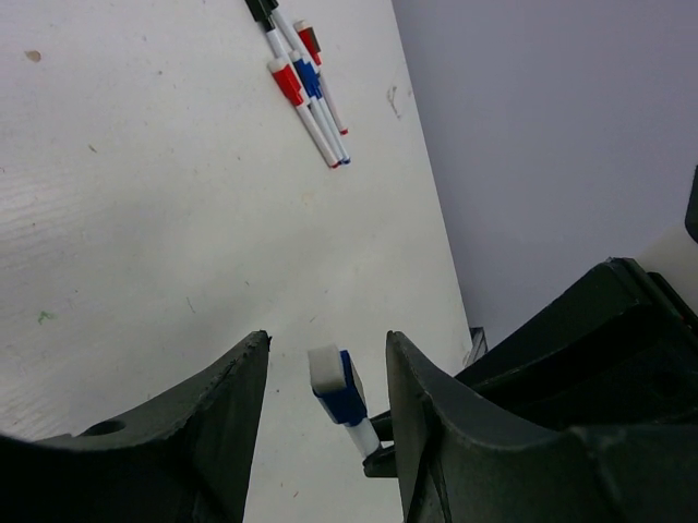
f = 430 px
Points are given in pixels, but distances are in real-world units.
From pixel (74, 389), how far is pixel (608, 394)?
About 23.0 cm.

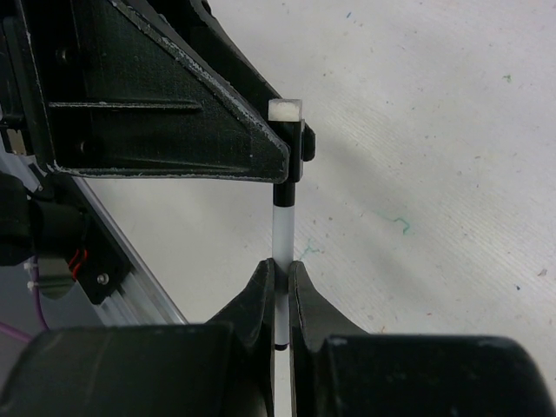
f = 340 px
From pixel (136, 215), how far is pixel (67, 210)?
About 8.2 cm.

